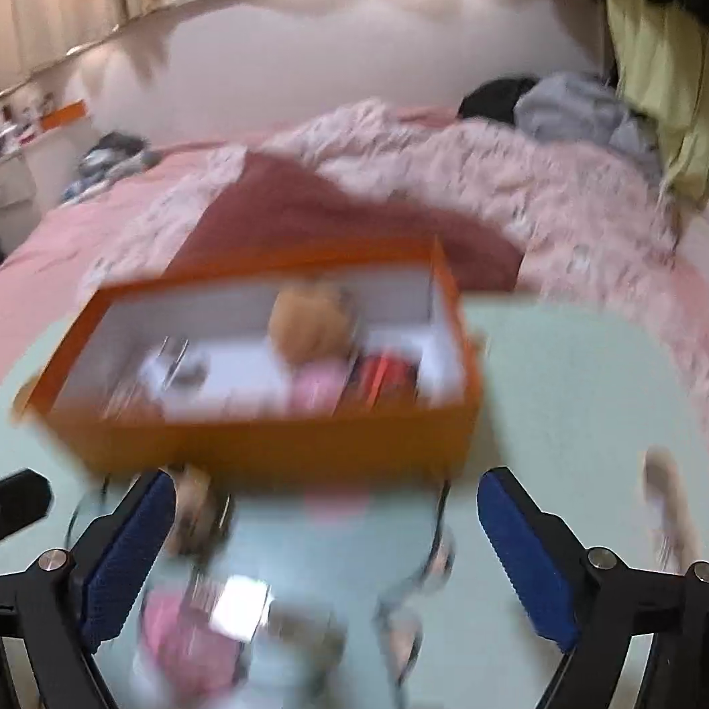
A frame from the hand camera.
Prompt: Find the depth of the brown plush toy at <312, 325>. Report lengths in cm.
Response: Approx. 26 cm

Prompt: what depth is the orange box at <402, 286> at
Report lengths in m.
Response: Approx. 0.27 m

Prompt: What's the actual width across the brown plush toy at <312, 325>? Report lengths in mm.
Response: Approx. 55 mm

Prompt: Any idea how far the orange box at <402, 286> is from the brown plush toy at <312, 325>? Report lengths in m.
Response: Approx. 0.06 m

